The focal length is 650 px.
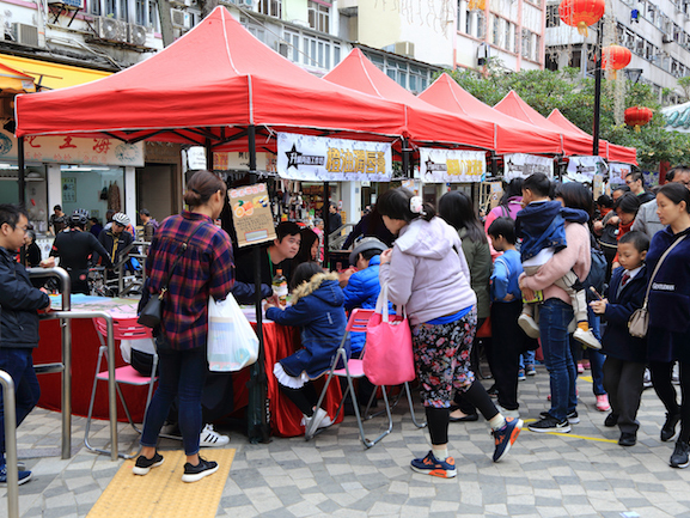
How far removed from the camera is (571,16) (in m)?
11.0

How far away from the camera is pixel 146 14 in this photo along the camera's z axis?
18.6m

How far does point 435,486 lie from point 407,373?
0.71 metres

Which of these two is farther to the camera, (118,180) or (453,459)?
(118,180)

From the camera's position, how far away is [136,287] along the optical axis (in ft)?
23.7

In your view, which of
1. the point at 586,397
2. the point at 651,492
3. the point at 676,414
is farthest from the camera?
the point at 586,397

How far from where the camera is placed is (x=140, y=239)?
15174mm

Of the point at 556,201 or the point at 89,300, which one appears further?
the point at 89,300

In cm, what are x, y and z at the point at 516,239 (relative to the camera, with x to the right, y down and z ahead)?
(148, -17, 557)

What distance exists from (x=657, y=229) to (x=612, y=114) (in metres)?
18.1

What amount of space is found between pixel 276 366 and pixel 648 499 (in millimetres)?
2505

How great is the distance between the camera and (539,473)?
161 inches

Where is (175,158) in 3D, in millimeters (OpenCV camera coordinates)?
(-4955, -2933, 19022)

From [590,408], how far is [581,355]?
860mm

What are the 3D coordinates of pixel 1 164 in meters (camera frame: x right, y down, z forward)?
(-7.18, -1.98, 13.70)

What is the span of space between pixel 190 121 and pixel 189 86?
24 cm

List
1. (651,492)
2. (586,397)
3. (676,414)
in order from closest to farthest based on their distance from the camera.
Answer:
(651,492) < (676,414) < (586,397)

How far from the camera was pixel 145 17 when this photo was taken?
1858 cm

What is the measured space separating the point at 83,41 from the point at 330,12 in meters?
13.3

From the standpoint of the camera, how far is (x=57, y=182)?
14.9m

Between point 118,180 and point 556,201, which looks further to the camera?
point 118,180

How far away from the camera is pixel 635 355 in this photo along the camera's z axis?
4.47m

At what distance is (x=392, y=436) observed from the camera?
479cm
